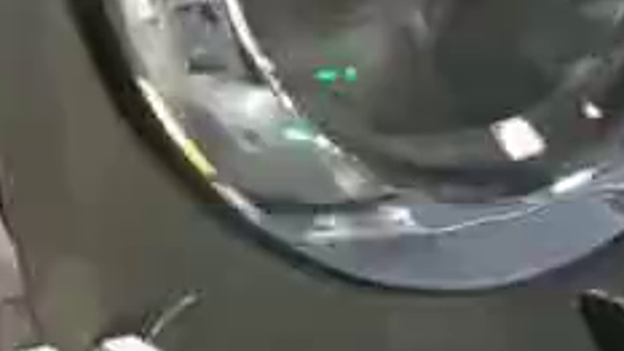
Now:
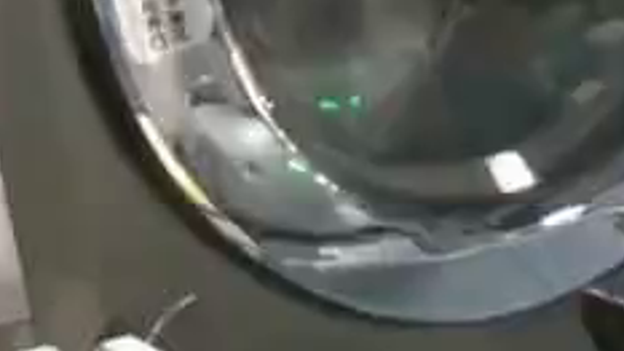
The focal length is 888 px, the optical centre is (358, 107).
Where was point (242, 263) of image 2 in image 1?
[245, 232]
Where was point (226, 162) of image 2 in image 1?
[225, 131]
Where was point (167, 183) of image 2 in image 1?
[168, 148]
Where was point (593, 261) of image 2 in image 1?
[594, 234]
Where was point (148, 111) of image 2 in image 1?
[148, 75]
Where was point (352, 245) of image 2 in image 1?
[355, 214]
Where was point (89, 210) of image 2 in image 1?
[84, 176]
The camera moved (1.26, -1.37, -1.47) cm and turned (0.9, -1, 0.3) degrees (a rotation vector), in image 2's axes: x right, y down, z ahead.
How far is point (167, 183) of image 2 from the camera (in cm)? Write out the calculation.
In image 1: (168, 148)
Lens distortion: small
Corrected for the turn = (168, 148) rotated by (-0.9, 1, -0.3) degrees = (184, 163)
Disparity in y = 163 − 183 = -20 px
Pixels from centre = 163 − 107 = 56 px
Depth = (focal length × move down − pixels from centre × move ahead) / disparity = (888 × (-1.37) − 56 × (-1.47)) / (-20) = (-1216.56 − (-82.32)) / (-20) = -1134.24 / (-20) = 56.7 cm
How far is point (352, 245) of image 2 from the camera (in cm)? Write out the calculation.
In image 1: (355, 214)
Lens distortion: small
Corrected for the turn = (355, 214) rotated by (-0.9, 1, -0.3) degrees = (371, 228)
Disparity in x = 371 − 352 = 19 px
Pixels from centre = 371 − 358 = 13 px
Depth = (focal length × move right − pixels from centre × move ahead) / disparity = (888 × 1.26 − 13 × (-1.47)) / 19 = (1118.88 − (-19.11)) / 19 = 1137.99 / 19 = 59.9 cm
